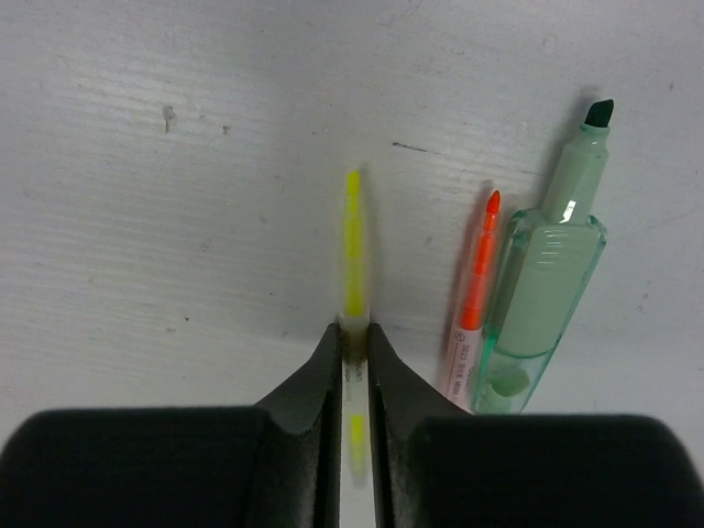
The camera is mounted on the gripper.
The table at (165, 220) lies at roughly 12.7 cm from the camera.
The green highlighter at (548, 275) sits 12.3 cm from the camera.
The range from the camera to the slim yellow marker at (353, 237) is 12.8 cm.
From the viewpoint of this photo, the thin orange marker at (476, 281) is 13.3 cm away.
